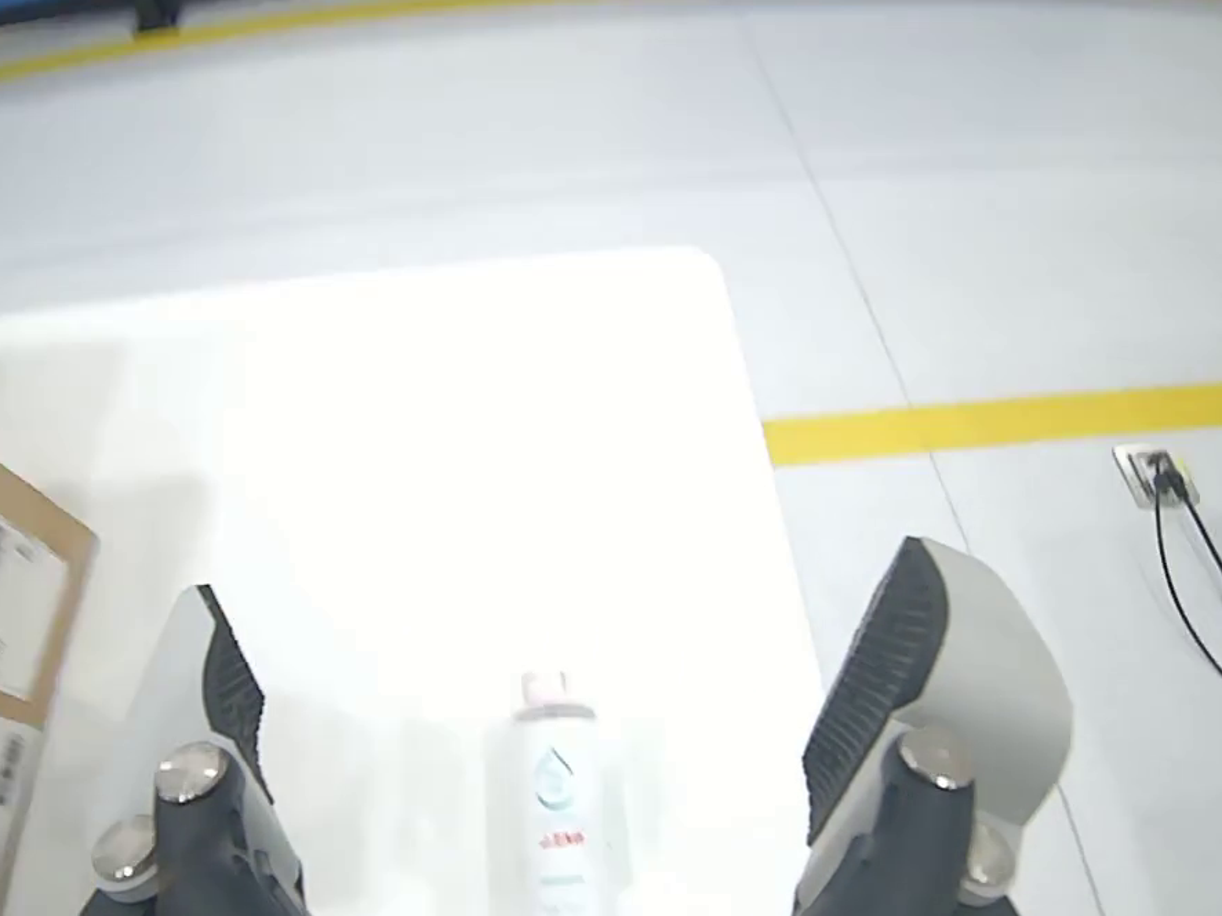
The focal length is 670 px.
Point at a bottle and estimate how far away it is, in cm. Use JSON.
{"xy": [571, 895], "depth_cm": 24.9}
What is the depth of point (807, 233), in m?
1.40
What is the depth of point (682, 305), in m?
0.43
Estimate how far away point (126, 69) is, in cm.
175.0
